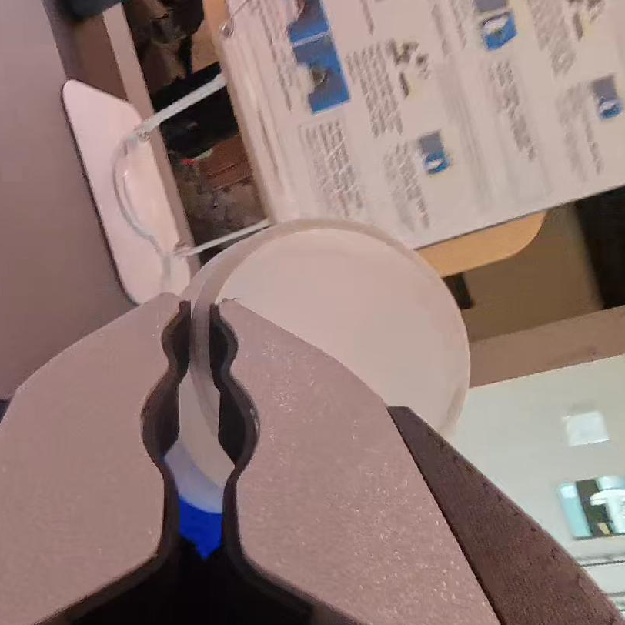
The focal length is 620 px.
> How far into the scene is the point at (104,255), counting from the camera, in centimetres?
55.5 cm
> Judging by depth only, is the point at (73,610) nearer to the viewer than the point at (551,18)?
yes
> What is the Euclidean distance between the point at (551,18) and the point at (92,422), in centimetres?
61.3 cm
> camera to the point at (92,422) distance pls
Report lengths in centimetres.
8.6 cm
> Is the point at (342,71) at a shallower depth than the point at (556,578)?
no
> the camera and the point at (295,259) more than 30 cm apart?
no
